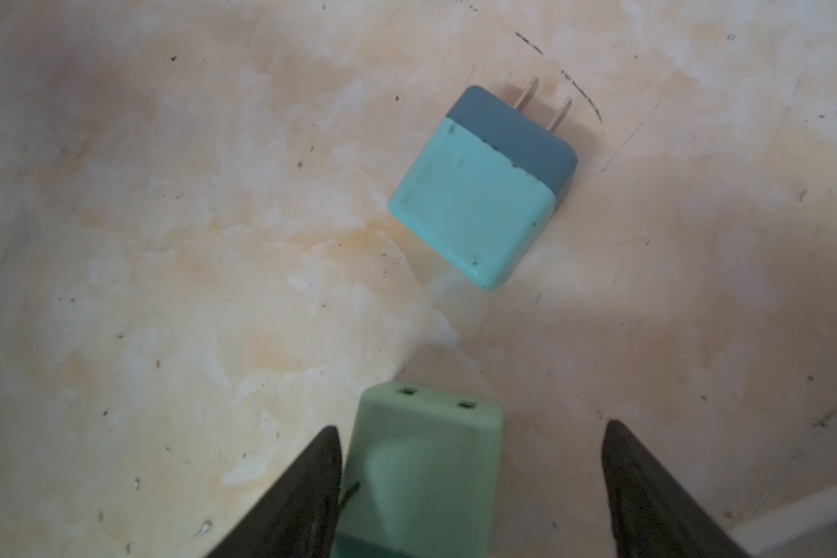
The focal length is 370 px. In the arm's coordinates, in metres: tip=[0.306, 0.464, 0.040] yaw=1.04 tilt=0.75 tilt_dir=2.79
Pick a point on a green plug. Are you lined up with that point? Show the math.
Green plug: at (424, 477)
Going straight down, the gripper lands at: (463, 449)
Offset right in the picture ≈ -0.009 m
Offset up in the picture ≈ -0.006 m
Picture right, in the arm's axes = (cos(yaw), sin(yaw)) = (cos(1.04), sin(1.04)) = (0.506, 0.862)
Picture up, in the arm's axes = (-sin(yaw), cos(yaw)) = (-0.862, 0.506)
Move = offset right × picture right + offset up × picture up = -0.009 × (0.506, 0.862) + (-0.006) × (-0.862, 0.506) = (0.001, -0.011) m
Goal = tip + move = (0.306, 0.464) + (0.001, -0.011) = (0.307, 0.453) m
Length of the move = √(0.001² + (-0.011)²) = 0.011 m
Lined up (within 0.02 m)? 0.011 < 0.02, so yes
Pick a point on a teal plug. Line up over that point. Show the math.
Teal plug: at (476, 195)
Going straight down, the gripper lands at: (463, 449)
Offset right in the picture ≈ 0.005 m
Offset up in the picture ≈ 0.063 m
Picture right, in the arm's axes = (cos(yaw), sin(yaw)) = (cos(1.04), sin(1.04)) = (0.506, 0.862)
Picture up, in the arm's axes = (-sin(yaw), cos(yaw)) = (-0.862, 0.506)
Move = offset right × picture right + offset up × picture up = 0.005 × (0.506, 0.862) + 0.063 × (-0.862, 0.506) = (-0.052, 0.036) m
Goal = tip + move = (0.306, 0.464) + (-0.052, 0.036) = (0.254, 0.500) m
Length of the move = √((-0.052)² + 0.036²) = 0.063 m
Lined up already (within 0.02 m)? 0.063 ≥ 0.02, so no
